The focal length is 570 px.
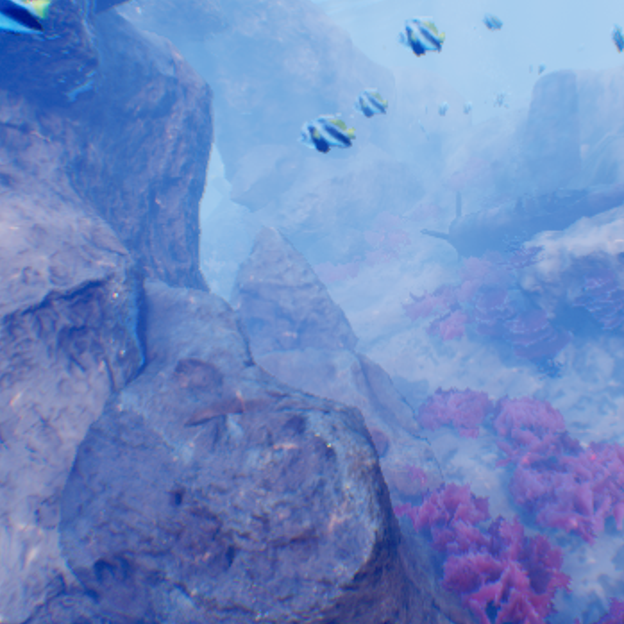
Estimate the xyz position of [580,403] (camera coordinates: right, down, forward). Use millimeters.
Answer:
(5667, 1913, 11636)

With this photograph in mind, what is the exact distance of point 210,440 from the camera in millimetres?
7077

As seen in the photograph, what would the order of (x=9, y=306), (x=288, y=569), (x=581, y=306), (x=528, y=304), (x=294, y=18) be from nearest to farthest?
(x=288, y=569) < (x=9, y=306) < (x=581, y=306) < (x=528, y=304) < (x=294, y=18)

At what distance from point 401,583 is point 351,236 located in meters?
17.7

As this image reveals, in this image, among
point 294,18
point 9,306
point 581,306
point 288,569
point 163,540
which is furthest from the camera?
point 294,18

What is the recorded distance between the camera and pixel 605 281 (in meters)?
12.0

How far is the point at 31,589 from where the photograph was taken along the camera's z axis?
7.63 metres

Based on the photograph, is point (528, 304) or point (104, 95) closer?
point (104, 95)

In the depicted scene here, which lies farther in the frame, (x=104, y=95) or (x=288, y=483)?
(x=104, y=95)

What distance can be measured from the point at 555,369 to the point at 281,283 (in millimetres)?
7156

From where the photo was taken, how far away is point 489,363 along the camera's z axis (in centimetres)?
1416

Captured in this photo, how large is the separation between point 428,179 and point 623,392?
19654mm

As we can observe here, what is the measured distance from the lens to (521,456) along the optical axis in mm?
9879

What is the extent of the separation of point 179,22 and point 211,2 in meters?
1.14

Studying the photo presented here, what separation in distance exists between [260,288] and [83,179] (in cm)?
602

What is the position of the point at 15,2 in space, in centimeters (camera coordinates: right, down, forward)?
(-196, -210, 399)

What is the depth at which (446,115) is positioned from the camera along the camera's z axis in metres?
33.0

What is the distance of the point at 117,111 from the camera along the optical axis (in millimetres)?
11241

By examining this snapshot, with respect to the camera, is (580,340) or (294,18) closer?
(580,340)

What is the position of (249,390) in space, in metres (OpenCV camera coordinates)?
(-0.74, 0.97, 7.95)

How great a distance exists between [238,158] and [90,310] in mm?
19356

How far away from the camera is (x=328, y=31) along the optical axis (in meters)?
24.3

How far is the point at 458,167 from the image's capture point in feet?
87.6
